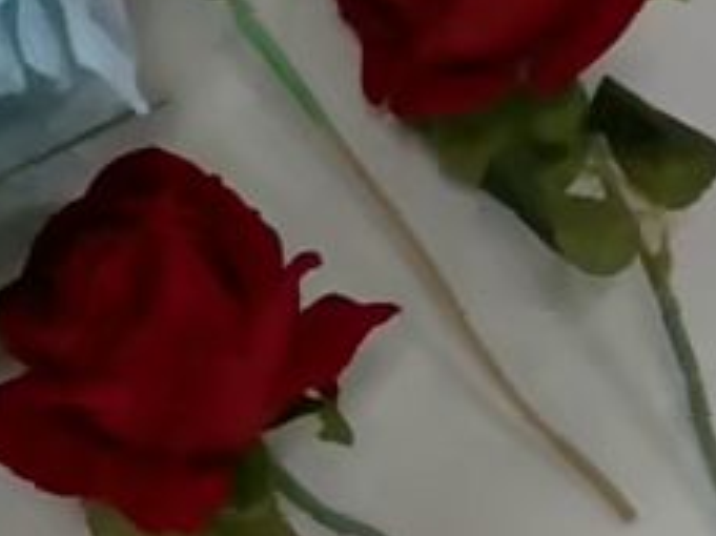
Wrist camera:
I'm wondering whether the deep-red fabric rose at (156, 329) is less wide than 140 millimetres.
Yes
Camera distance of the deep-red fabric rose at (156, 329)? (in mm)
Around 257 millimetres
